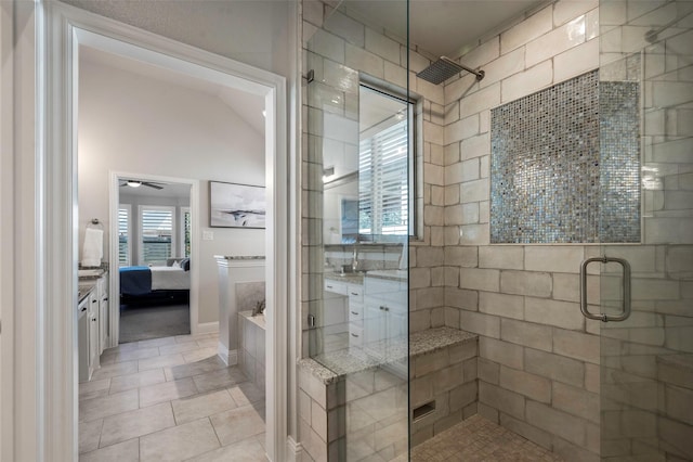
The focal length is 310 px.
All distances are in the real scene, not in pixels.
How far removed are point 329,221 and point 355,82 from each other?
758 millimetres

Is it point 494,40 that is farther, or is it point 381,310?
point 494,40

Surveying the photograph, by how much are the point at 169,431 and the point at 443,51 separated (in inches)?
142

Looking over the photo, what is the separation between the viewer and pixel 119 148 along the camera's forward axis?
383cm

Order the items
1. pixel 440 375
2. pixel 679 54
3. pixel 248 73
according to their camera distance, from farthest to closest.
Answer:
pixel 440 375 → pixel 248 73 → pixel 679 54

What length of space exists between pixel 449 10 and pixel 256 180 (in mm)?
3572

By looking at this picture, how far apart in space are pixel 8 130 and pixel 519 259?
2.77 m

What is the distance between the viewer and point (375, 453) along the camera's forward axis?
1429 mm

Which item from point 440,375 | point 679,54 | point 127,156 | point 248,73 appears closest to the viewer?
point 679,54

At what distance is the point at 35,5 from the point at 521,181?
2690mm

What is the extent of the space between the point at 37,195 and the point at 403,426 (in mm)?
1790

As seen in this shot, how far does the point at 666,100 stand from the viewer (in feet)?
4.01

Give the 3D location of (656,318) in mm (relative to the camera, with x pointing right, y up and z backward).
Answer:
(1264, -355, -1249)

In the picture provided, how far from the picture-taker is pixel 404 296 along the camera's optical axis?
1.28m

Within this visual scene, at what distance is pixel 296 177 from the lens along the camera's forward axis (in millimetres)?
1817

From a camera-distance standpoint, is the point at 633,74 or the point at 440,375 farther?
the point at 440,375

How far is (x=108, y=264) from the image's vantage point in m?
3.79

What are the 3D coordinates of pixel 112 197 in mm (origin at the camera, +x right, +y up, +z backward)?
(-2906, 409, -3801)

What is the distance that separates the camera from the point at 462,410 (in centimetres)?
225

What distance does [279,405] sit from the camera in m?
1.83

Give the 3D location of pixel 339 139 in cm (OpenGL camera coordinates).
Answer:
(-4, 50, -168)

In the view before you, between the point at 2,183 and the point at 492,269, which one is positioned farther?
the point at 492,269

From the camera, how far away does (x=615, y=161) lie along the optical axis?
1407 mm
